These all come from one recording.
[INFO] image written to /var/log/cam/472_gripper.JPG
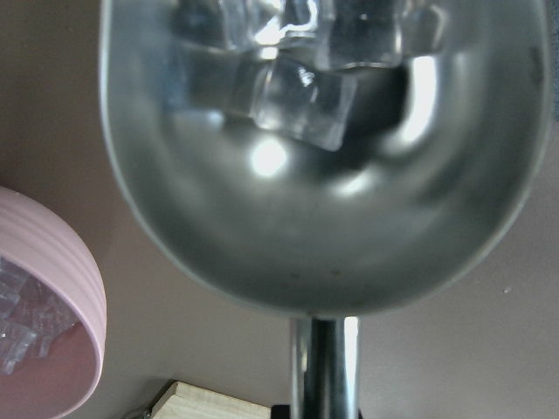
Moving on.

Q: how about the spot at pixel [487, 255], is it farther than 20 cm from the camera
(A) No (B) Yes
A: (B) Yes
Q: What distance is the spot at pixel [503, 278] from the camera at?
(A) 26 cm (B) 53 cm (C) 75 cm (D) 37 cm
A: (D) 37 cm
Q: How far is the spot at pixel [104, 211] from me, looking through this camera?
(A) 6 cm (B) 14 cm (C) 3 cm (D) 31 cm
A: (D) 31 cm
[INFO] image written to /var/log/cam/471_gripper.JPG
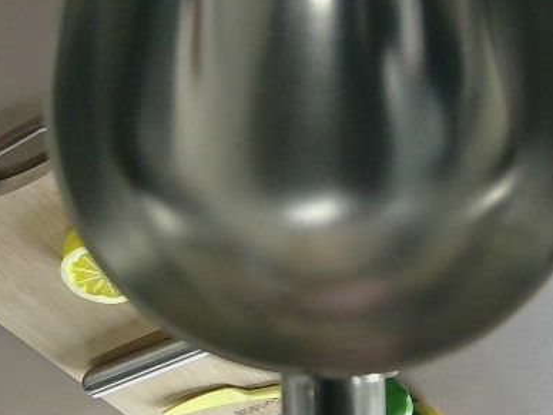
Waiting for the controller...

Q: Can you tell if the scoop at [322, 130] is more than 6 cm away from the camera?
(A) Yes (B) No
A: (A) Yes
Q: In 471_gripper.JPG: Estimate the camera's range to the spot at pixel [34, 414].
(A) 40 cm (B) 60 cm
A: (B) 60 cm
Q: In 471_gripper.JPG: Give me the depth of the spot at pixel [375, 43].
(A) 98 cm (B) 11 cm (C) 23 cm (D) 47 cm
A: (B) 11 cm
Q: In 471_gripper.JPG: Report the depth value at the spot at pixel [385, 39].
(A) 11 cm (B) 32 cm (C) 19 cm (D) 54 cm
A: (A) 11 cm
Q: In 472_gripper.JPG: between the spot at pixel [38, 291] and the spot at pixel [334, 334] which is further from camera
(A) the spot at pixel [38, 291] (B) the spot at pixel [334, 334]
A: (A) the spot at pixel [38, 291]
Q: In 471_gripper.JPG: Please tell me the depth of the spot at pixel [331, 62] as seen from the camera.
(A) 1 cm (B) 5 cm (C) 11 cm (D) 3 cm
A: (C) 11 cm
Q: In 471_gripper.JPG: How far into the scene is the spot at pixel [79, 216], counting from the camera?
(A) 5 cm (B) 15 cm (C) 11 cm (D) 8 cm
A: (C) 11 cm
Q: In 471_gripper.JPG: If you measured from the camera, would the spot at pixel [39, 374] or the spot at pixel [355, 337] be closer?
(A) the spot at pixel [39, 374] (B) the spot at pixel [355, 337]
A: (B) the spot at pixel [355, 337]
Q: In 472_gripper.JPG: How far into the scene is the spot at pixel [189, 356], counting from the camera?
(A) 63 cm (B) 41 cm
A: (B) 41 cm
